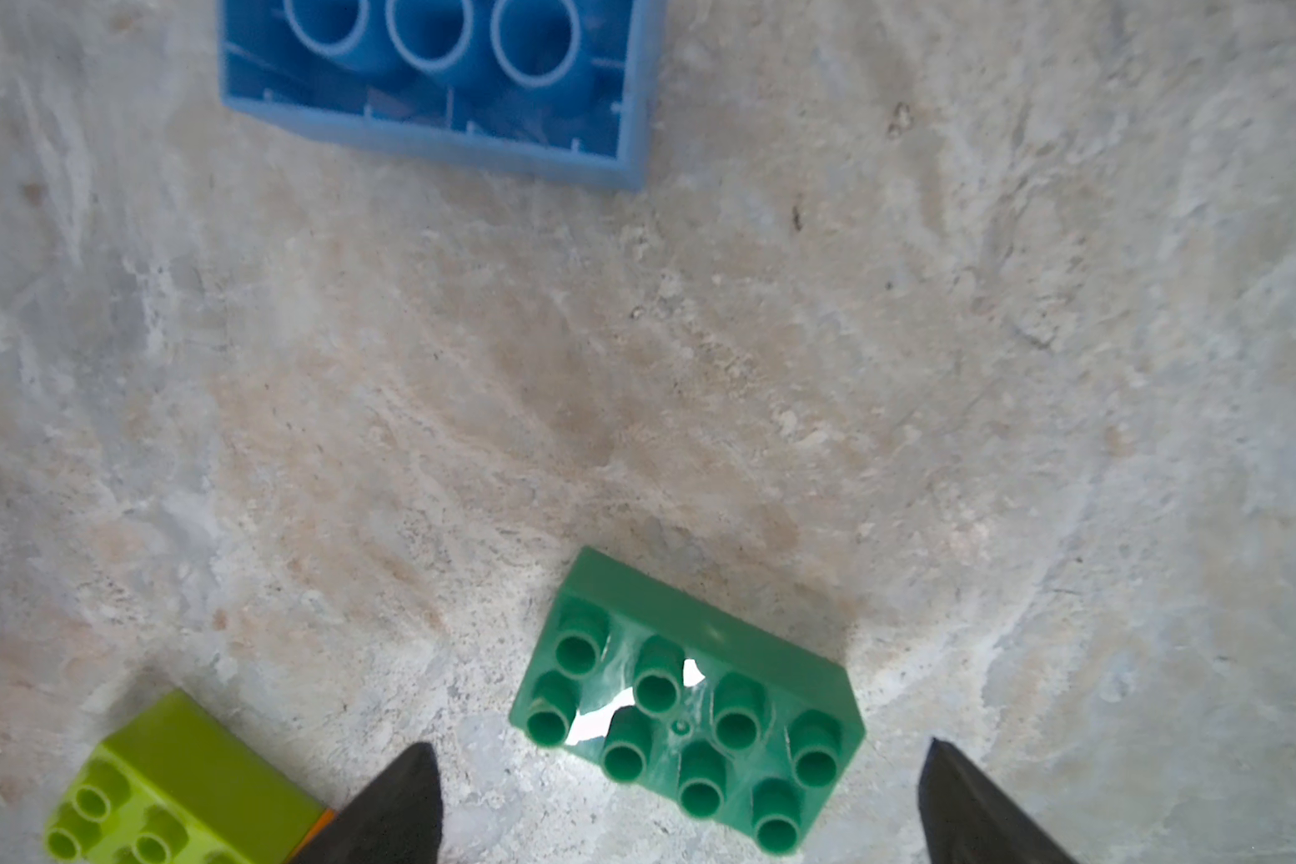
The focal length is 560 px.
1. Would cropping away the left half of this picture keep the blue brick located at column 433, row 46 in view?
No.
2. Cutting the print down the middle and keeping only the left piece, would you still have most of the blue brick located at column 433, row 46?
Yes.
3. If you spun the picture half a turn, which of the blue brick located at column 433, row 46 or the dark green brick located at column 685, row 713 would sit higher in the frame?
The dark green brick.
